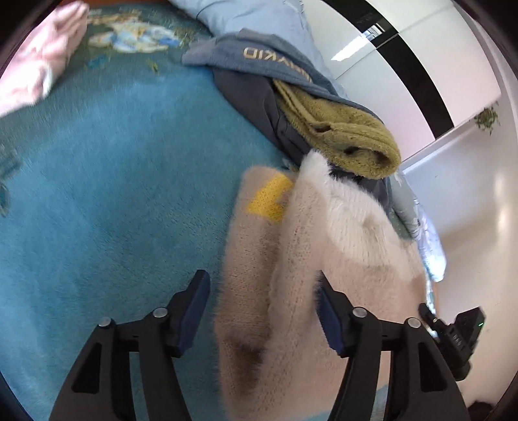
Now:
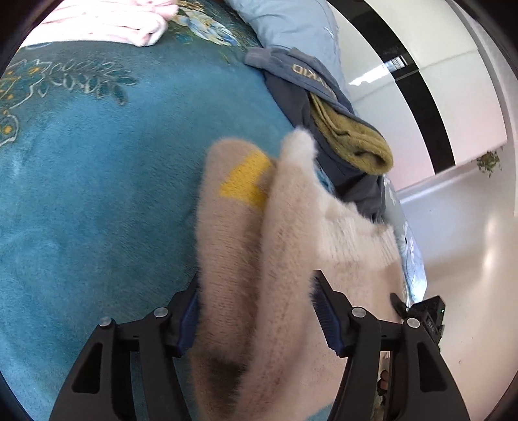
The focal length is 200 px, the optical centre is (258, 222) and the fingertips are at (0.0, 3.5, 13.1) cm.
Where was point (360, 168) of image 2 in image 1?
[355, 172]
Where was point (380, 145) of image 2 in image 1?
[379, 136]
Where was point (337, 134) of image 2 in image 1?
[316, 131]
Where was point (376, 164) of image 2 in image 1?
[376, 164]
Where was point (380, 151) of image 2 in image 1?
[380, 146]
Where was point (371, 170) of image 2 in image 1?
[370, 173]
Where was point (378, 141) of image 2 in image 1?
[375, 130]
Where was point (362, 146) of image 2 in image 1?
[353, 142]
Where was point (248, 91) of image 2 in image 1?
[184, 101]
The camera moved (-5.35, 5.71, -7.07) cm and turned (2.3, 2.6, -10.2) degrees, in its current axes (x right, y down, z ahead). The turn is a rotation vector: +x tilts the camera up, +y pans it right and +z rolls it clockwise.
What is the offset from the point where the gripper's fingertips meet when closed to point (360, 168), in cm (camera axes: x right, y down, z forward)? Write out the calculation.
Match in image 1: (355, 172)
Lens distortion: too large to triangulate
Depth by eye ~ 27.3 cm
Right of the camera ~ 16.0 cm
Down from the camera ~ -8.4 cm
Offset = (right, down, depth) - fingertips = (16.0, -8.4, 27.3) - (0.0, 3.5, 13.1) = (16.0, -11.9, 14.2) cm
Between the fingers? no
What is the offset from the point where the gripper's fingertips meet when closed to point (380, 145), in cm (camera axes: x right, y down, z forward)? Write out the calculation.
Match in image 1: (379, 136)
Lens distortion: too large to triangulate
Depth by eye ~ 23.5 cm
Right of the camera ~ 17.9 cm
Down from the camera ~ -11.3 cm
Offset = (right, down, depth) - fingertips = (17.9, -11.3, 23.5) - (0.0, 3.5, 13.1) = (17.9, -14.8, 10.4) cm
Between the fingers? no
